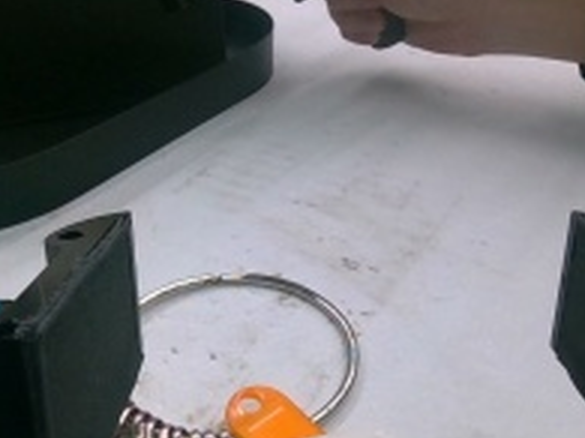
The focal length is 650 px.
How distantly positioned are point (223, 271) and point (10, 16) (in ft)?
0.606

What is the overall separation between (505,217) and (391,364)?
0.363ft

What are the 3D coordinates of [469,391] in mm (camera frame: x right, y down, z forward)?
(59, 58, 215)

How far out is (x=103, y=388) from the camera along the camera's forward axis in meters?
0.088

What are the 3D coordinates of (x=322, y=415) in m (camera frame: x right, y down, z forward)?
(0.010, 0.062, 0.204)

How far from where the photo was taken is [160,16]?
367mm

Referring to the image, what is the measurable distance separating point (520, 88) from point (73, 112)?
27.7cm

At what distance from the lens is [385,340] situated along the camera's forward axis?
0.234 meters

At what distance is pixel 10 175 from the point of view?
0.916ft

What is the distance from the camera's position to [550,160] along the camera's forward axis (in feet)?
1.129

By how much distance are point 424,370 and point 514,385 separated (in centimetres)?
3.0

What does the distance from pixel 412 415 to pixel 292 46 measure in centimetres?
33.4

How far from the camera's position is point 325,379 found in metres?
0.219

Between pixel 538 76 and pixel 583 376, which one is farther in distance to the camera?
pixel 538 76

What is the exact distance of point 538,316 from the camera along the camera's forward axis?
0.246 m

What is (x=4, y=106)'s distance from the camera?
0.361 metres

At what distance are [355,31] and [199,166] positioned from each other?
137mm

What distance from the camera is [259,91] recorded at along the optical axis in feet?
1.356

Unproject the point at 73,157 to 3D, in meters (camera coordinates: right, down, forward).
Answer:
(-0.100, -0.028, 0.300)

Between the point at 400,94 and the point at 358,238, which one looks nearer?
the point at 358,238

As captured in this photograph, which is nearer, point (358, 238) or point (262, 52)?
point (358, 238)

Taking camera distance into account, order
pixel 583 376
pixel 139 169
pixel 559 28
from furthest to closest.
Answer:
pixel 559 28 → pixel 139 169 → pixel 583 376

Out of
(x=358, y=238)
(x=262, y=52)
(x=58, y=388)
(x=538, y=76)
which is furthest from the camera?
(x=538, y=76)
